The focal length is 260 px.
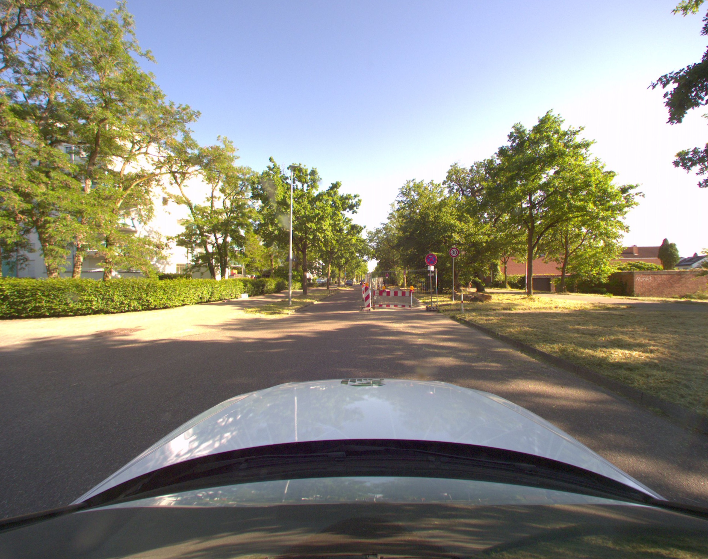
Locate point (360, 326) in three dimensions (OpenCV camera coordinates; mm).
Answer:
(55, 1581, 8816)

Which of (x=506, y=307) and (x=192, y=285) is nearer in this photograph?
(x=506, y=307)

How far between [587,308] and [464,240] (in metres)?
8.91

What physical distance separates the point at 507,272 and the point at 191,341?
44.8 m

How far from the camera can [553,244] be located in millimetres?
24954

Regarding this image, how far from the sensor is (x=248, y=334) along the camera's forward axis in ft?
26.9

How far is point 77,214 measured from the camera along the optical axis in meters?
15.2

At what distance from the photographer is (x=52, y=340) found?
24.5 ft

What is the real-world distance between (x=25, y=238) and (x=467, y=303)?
23.1 meters

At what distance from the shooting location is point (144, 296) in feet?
41.5

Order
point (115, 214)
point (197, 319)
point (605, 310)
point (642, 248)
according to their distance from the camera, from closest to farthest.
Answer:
1. point (197, 319)
2. point (605, 310)
3. point (115, 214)
4. point (642, 248)

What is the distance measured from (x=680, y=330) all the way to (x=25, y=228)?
2891cm

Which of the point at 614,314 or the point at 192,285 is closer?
the point at 614,314

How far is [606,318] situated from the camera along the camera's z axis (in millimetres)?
8868

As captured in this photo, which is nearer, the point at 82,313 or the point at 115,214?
the point at 82,313

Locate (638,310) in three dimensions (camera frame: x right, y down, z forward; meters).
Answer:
(12.14, 1.40, 11.51)

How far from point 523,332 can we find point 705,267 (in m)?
16.6

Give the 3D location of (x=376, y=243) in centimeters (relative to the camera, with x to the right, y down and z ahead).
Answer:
(335, -668, 5129)

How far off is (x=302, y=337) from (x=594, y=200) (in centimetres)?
1831

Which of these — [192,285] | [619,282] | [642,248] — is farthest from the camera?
[642,248]

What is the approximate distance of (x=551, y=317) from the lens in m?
9.21

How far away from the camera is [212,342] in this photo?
7.07 metres

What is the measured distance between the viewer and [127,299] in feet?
39.8
